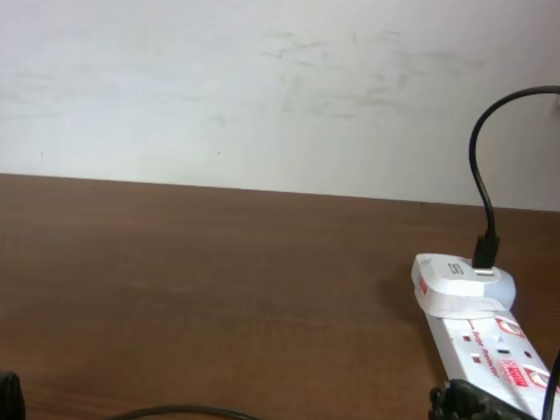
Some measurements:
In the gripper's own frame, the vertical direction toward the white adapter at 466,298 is down.
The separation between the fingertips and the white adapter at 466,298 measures 300 mm.
